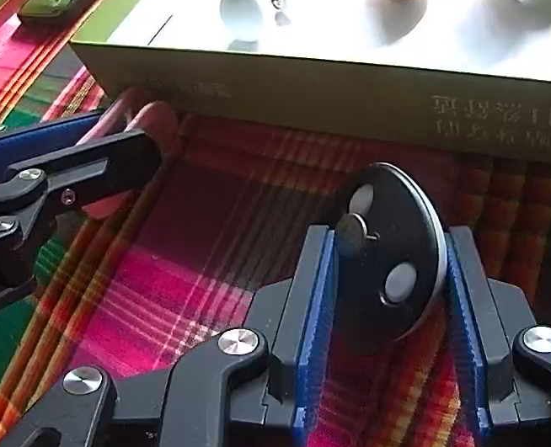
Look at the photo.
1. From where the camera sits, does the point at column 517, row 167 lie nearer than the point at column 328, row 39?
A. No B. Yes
B. Yes
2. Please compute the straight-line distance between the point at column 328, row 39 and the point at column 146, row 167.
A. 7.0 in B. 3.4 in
B. 3.4 in
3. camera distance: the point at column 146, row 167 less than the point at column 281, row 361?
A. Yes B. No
B. No
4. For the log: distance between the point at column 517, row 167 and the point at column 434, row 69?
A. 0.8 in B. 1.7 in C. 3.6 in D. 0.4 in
B. 1.7 in
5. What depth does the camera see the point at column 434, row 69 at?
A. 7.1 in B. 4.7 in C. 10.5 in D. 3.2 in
B. 4.7 in
